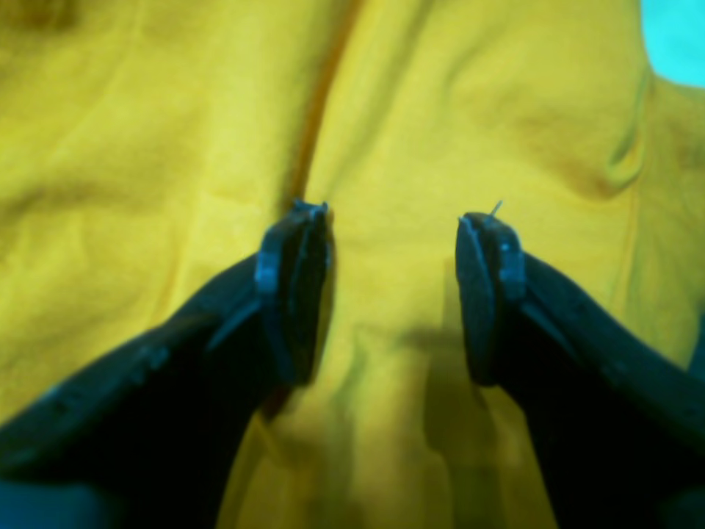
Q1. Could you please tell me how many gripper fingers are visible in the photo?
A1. There are two gripper fingers visible.

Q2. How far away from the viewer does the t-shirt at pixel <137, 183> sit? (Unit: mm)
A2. 124 mm

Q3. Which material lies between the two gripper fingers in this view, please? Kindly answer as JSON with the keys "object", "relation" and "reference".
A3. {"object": "fabric", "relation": "between", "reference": "gripper fingers"}

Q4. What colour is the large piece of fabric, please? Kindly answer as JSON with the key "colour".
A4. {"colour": "yellow"}

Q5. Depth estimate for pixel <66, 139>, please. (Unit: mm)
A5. 123 mm

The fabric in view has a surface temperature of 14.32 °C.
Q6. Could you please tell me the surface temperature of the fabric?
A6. 14.32 °C

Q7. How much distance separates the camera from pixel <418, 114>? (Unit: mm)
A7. 130 mm

